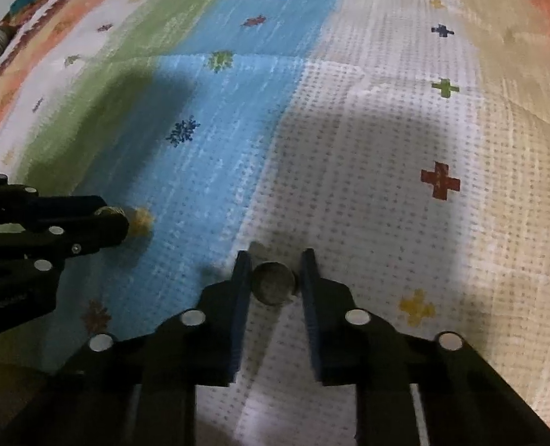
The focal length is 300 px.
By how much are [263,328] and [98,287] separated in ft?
0.301

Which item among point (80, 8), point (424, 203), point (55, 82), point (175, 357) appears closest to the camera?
point (175, 357)

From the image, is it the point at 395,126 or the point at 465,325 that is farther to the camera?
the point at 395,126

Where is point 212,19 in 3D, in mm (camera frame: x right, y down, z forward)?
(-54, -168, 208)

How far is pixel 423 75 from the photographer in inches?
5.72

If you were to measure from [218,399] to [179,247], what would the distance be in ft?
0.240

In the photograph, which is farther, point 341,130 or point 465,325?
point 341,130

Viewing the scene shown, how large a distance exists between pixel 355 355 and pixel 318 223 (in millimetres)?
68

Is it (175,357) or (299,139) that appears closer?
(175,357)

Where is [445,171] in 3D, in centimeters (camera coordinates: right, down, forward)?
(8.0, -2.3, 12.5)

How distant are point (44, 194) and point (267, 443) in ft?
0.667

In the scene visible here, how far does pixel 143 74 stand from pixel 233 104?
0.093m

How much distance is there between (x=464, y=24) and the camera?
0.522 ft

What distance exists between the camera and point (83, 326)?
0.438ft

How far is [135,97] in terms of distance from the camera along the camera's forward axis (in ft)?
0.616

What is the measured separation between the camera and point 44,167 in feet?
0.584

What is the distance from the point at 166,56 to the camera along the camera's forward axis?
0.198 metres

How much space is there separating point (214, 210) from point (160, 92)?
0.104 metres

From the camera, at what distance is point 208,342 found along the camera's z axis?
7.6 cm

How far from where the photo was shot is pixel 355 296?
0.117 meters

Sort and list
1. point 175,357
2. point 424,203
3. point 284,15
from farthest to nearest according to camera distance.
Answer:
point 284,15
point 424,203
point 175,357

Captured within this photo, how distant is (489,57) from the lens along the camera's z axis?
0.143 meters

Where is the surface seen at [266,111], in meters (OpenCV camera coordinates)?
(-0.005, -0.060, 0.157)
